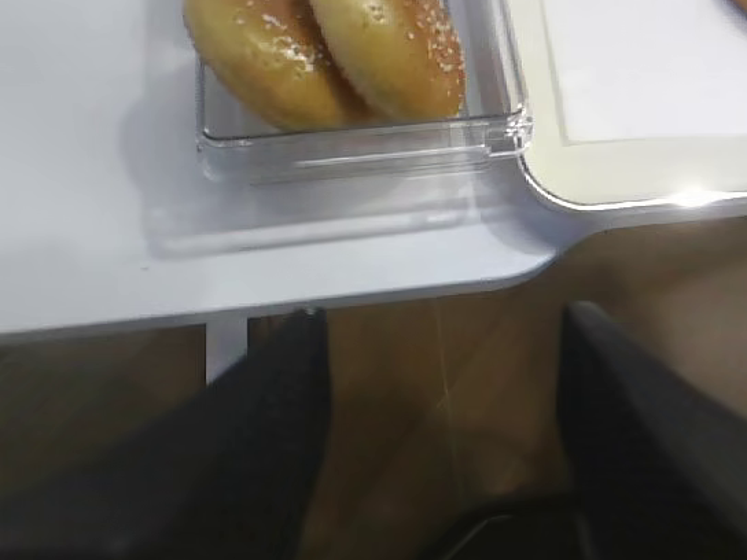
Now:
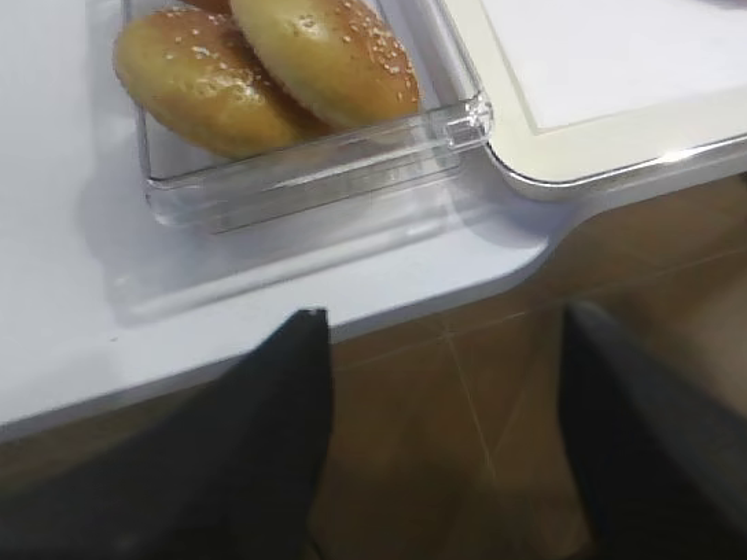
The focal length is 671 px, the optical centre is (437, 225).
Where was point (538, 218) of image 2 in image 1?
[550, 226]
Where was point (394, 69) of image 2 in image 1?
[448, 67]
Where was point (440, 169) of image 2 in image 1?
[469, 162]
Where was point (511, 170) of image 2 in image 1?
[536, 183]
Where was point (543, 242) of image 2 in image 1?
[550, 252]
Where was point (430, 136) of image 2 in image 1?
[468, 138]
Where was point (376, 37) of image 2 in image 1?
[437, 33]
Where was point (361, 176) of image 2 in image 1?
[396, 161]
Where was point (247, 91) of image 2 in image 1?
[308, 68]
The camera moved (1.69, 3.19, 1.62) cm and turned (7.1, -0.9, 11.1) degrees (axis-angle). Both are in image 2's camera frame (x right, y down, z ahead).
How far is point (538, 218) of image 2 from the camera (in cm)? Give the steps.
Match in image 1: (550, 226)
Lens distortion: small
Corrected for the turn = (550, 226) rotated by (-7.1, 0.9, -11.1) degrees = (568, 286)
Disparity in y = 286 − 218 = 68 px
Pixels from centre = 286 − 225 = 61 px
Depth = (focal length × move down − pixels from centre × move ahead) ÷ disparity = (671 × 3.19 − 61 × 1.62) ÷ 68 = (2140.49 − 98.82) ÷ 68 = 2041.67 ÷ 68 = 30.0 cm
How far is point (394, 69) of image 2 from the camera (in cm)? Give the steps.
Match in image 1: (448, 67)
Lens distortion: small
Corrected for the turn = (448, 67) rotated by (-7.1, 0.9, -11.1) degrees = (436, 152)
Disparity in y = 152 − 69 = 83 px
Pixels from centre = 152 − 225 = -73 px
Depth = (focal length × move down − pixels from centre × move ahead) ÷ disparity = (671 × 3.19 − (-73) × 1.62) ÷ 83 = (2140.49 − (-118.26)) ÷ 83 = 2258.75 ÷ 83 = 27.2 cm
